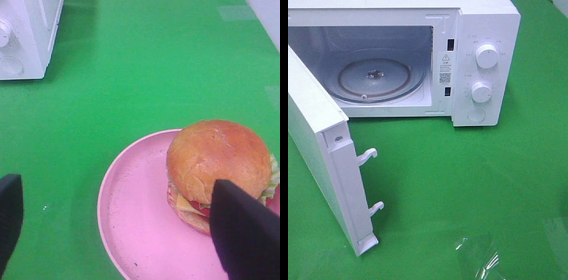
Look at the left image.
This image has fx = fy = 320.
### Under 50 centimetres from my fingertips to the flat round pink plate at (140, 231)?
yep

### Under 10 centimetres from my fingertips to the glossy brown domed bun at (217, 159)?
nope

